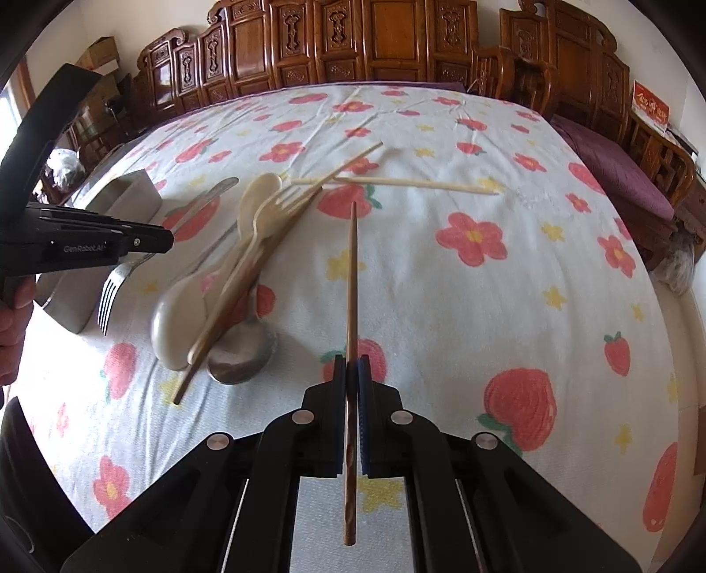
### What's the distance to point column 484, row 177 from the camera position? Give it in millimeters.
231

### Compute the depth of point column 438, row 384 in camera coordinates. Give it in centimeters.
13.3

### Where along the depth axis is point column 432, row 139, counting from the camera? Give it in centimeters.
28.1

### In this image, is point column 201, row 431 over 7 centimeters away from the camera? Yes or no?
Yes

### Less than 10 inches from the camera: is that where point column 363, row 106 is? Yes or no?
No

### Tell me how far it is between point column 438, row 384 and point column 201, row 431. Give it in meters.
0.136

